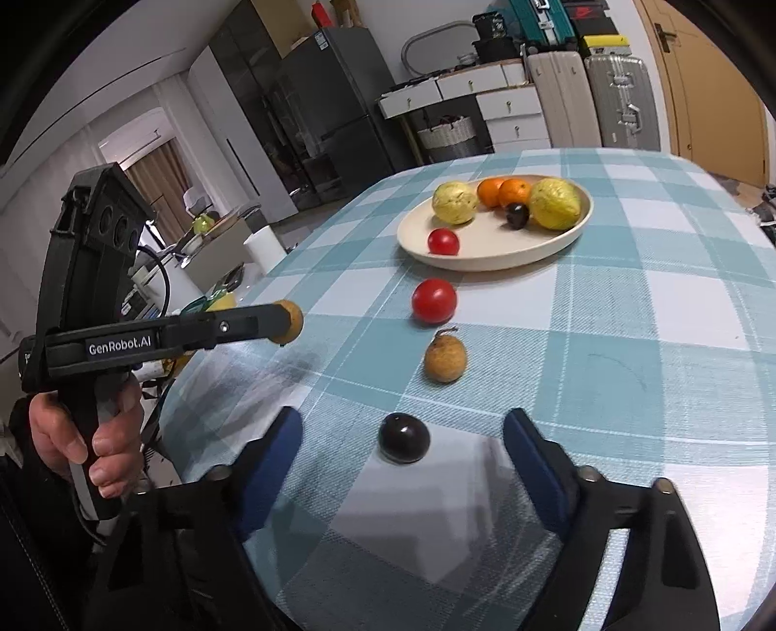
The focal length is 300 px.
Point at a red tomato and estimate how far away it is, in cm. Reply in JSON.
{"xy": [435, 299], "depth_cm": 20.9}
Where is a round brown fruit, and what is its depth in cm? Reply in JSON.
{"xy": [295, 312], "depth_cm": 14.8}
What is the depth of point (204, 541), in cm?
4.5
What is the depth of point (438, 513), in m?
0.127
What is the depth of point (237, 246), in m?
1.160
